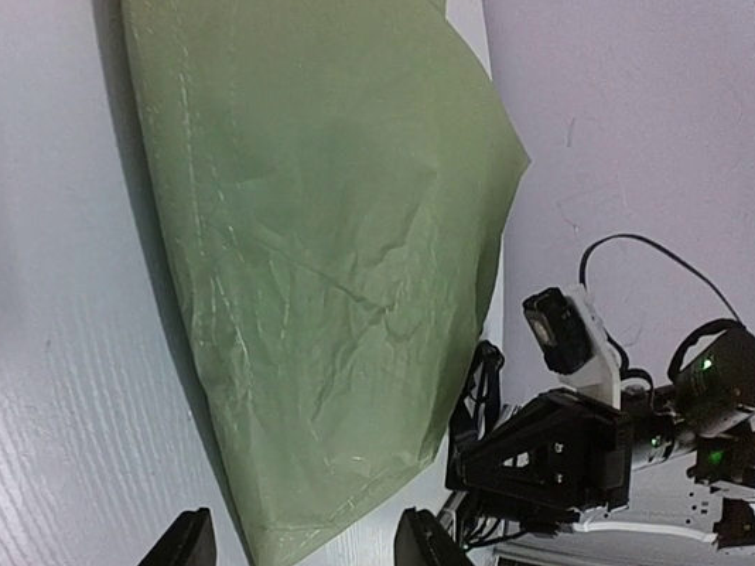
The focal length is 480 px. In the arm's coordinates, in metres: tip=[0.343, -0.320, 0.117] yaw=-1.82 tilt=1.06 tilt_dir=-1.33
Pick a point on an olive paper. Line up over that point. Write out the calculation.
Olive paper: pixel (324, 238)
Spot straight below the gripper: (57, 426)
Offset right in the image ~ 0.100 m
Offset up in the image ~ 0.070 m
Image right, in the arm's axes = (cos(yaw), sin(yaw)) = (cos(-1.82), sin(-1.82)) = (-0.247, -0.969)
Image up, in the arm's axes = (-sin(yaw), cos(yaw)) = (0.969, -0.247)
Move = offset right * image right + offset up * image up = 0.100 * (-0.247, -0.969) + 0.070 * (0.969, -0.247) = (0.043, -0.114) m
New position = tip + move = (0.343, -0.320) + (0.043, -0.114) = (0.386, -0.434) m
Distance to move = sqrt(0.043**2 + (-0.114)**2) = 0.122 m
Already lined up (within 0.02 m)? 0.122 >= 0.02, so no
